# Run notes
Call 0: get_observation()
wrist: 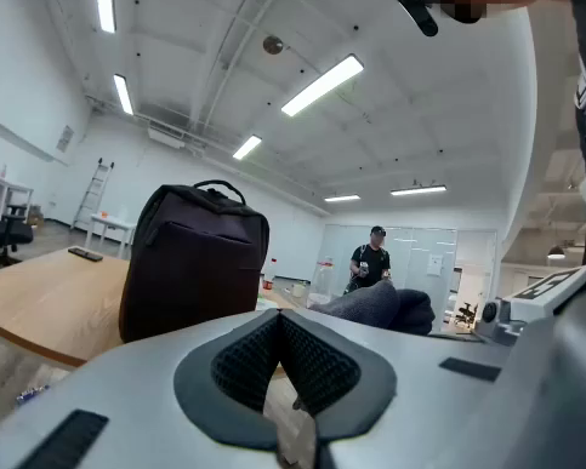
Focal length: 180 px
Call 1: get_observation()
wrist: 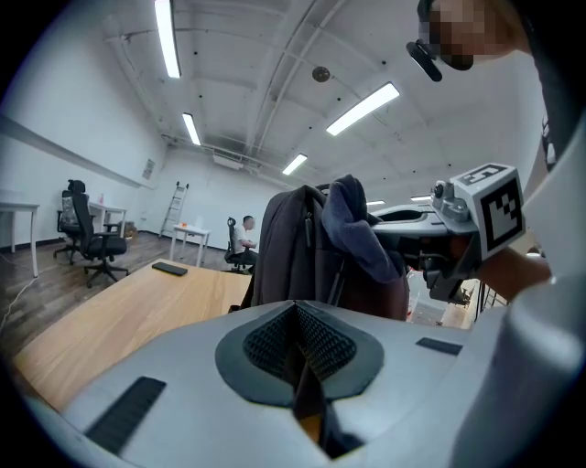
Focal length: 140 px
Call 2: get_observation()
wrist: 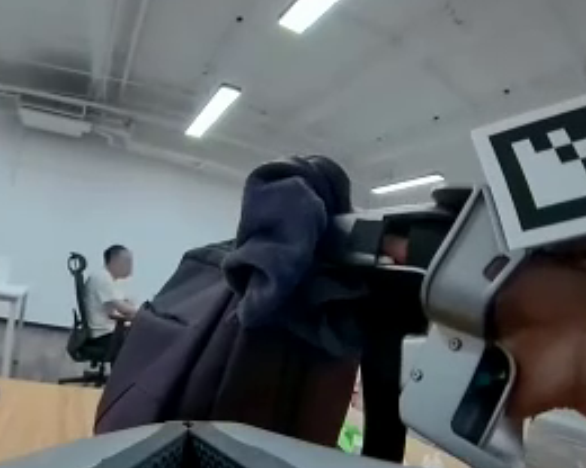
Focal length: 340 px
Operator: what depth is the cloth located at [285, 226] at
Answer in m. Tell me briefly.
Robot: Approximately 0.21 m.
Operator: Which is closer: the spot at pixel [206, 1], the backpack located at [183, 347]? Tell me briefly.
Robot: The backpack located at [183, 347], I think.
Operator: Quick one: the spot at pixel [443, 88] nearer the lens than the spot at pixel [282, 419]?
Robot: No.
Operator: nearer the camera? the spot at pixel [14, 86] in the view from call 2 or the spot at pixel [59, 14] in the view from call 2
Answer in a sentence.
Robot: The spot at pixel [59, 14] in the view from call 2 is closest.
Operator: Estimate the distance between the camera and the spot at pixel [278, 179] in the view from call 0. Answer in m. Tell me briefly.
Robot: Maybe 5.55 m.
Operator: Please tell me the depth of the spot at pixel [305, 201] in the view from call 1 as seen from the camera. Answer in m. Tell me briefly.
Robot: Looks like 0.18 m.
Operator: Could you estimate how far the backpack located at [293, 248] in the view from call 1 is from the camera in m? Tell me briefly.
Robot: About 0.15 m from the camera.
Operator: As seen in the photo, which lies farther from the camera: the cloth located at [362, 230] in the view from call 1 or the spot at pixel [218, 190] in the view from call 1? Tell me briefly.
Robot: The spot at pixel [218, 190] in the view from call 1.
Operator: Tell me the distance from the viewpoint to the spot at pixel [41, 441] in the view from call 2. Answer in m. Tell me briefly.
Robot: About 0.42 m.
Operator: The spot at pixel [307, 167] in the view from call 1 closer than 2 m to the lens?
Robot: No.
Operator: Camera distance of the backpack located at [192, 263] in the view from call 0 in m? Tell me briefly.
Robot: Close to 0.33 m.
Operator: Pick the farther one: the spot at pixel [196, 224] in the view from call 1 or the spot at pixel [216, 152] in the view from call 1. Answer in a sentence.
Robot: My answer is the spot at pixel [216, 152] in the view from call 1.
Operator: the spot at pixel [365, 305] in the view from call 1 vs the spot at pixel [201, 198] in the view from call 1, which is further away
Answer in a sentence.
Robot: That's the spot at pixel [201, 198] in the view from call 1.
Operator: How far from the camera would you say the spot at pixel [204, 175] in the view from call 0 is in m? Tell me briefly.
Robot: Its depth is about 4.49 m.
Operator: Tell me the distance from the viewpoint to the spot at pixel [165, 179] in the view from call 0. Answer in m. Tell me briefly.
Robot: Somewhere near 3.92 m.
